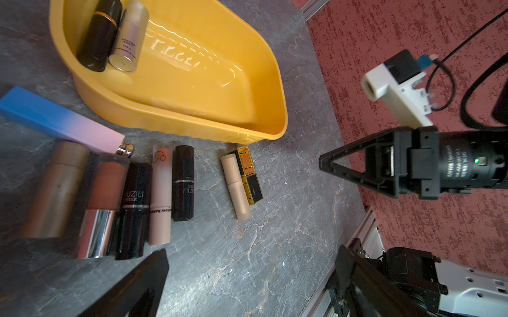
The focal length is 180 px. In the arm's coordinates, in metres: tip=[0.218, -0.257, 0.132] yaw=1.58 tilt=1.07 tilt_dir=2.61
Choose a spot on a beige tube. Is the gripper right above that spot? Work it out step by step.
Beige tube: pixel (238, 189)
Going straight down, the gripper lands at: (167, 247)
Error right in the image ≈ 0.075 m
Error up in the image ≈ 0.063 m
Image right, in the arm's axes = (cos(yaw), sin(yaw)) = (cos(1.58), sin(1.58)) = (-0.009, 1.000)
Image up, in the arm's axes = (-sin(yaw), cos(yaw)) = (-1.000, -0.009)
Move = error right × image right + error up × image up = 0.075 × (-0.009, 1.000) + 0.063 × (-1.000, -0.009) = (-0.064, 0.074) m
Target = tip + move = (0.218, -0.257) + (-0.064, 0.074) = (0.154, -0.183) m
Length of the move = √((-0.064)² + 0.074²) = 0.098 m
Lined up (within 0.02 m)? 0.098 ≥ 0.02, so no
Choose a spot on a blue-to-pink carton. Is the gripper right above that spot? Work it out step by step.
Blue-to-pink carton: pixel (60, 119)
Going straight down, the gripper lands at: (167, 247)
Error right in the image ≈ -0.100 m
Error up in the image ≈ 0.088 m
Image right, in the arm's axes = (cos(yaw), sin(yaw)) = (cos(1.58), sin(1.58)) = (-0.009, 1.000)
Image up, in the arm's axes = (-sin(yaw), cos(yaw)) = (-1.000, -0.009)
Move = error right × image right + error up × image up = -0.100 × (-0.009, 1.000) + 0.088 × (-1.000, -0.009) = (-0.087, -0.101) m
Target = tip + move = (0.218, -0.257) + (-0.087, -0.101) = (0.131, -0.358) m
Length of the move = √((-0.087)² + (-0.101)²) = 0.133 m
Lined up (within 0.02 m)? 0.133 ≥ 0.02, so no
